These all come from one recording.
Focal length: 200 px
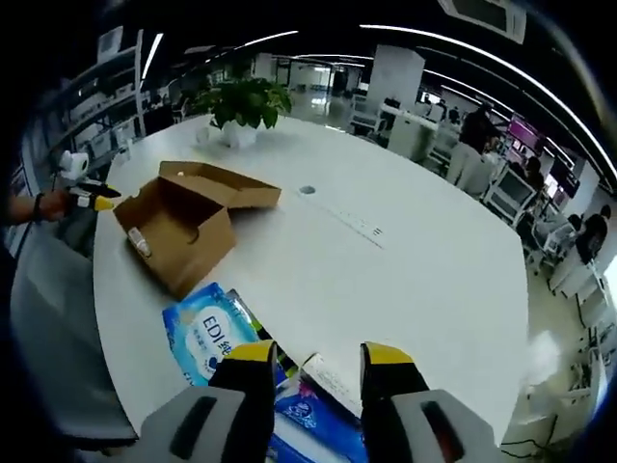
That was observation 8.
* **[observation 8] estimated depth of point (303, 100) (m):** 4.40
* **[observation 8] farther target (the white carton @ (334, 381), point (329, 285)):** point (329, 285)
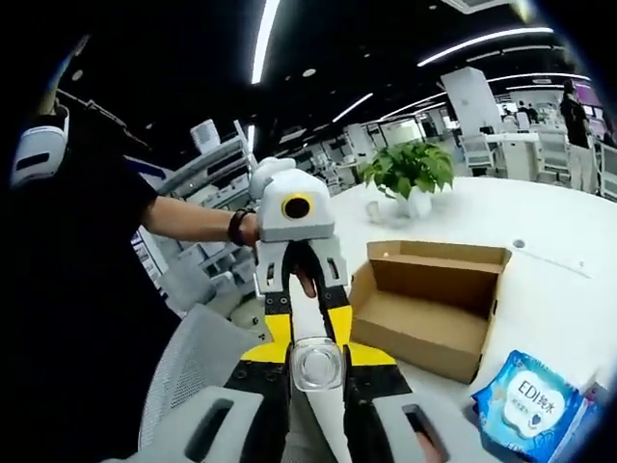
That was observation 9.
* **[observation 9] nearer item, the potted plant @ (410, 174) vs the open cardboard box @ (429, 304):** open cardboard box
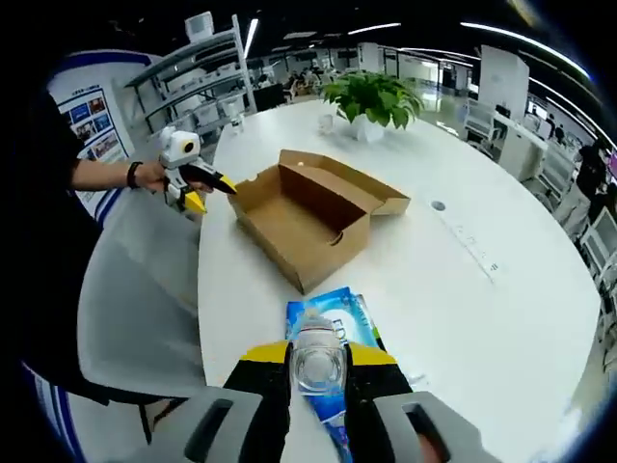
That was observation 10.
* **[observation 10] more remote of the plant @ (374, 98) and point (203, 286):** plant @ (374, 98)
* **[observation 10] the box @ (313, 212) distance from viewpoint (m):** 0.47
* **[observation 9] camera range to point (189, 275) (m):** 1.65
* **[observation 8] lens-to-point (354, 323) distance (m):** 0.29
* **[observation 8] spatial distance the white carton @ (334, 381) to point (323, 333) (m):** 0.10
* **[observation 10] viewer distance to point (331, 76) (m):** 3.99
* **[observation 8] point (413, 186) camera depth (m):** 0.63
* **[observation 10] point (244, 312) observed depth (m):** 0.33
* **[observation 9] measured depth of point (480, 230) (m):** 0.47
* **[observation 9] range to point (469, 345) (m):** 0.23
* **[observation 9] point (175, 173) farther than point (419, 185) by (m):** 1.23
